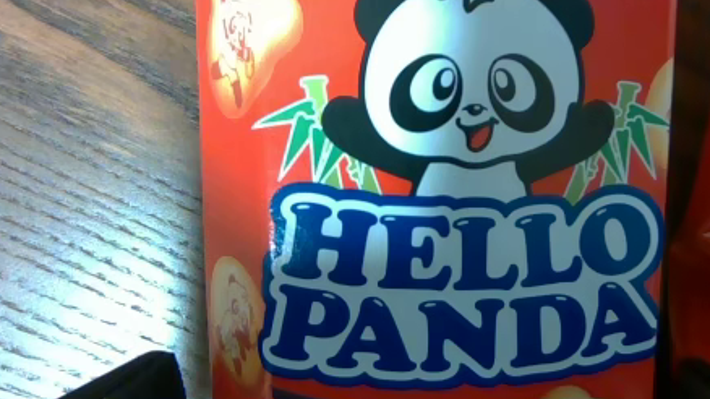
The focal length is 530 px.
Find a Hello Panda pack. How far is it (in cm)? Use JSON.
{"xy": [436, 36], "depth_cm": 7.0}
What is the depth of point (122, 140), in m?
0.10
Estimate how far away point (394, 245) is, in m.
0.07
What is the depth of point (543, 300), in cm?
7.6
